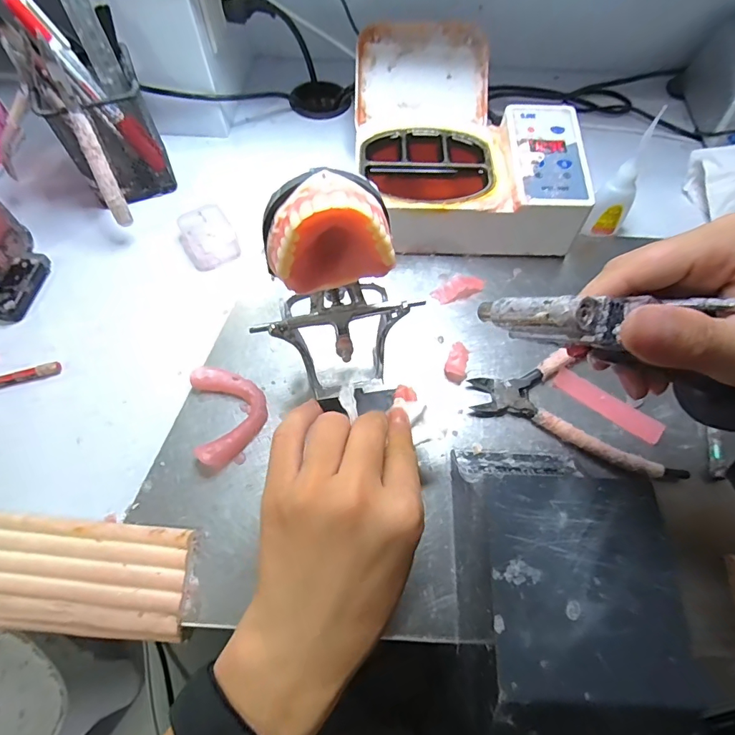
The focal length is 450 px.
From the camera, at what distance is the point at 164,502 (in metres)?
0.293

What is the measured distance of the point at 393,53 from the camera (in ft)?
1.427

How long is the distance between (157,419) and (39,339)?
0.411ft

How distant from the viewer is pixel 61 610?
0.865ft

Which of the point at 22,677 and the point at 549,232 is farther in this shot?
the point at 22,677

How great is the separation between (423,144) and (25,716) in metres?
1.054

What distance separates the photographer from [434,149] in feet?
1.276

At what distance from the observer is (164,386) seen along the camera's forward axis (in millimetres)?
335

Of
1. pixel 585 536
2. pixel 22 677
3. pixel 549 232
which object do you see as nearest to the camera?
pixel 585 536

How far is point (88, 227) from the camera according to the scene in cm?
40.9

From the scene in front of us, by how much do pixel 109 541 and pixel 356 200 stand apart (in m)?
0.252

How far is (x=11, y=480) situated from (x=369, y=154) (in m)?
0.366

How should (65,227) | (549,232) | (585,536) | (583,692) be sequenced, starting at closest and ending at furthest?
1. (583,692)
2. (585,536)
3. (549,232)
4. (65,227)

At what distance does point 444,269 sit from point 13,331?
35.4 cm

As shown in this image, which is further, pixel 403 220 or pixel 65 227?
pixel 65 227

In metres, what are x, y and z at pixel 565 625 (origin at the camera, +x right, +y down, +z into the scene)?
(0.084, 0.110, 0.189)

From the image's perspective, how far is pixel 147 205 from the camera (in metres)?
0.420

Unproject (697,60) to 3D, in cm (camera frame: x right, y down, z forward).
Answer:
(38.0, -35.3, 50.8)

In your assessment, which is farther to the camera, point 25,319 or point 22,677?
point 22,677

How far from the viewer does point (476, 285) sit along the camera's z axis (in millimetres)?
369

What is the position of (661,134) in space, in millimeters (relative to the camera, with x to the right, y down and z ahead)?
(330, -262, 497)

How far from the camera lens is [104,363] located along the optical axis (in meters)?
0.346

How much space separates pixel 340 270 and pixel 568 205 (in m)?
0.212
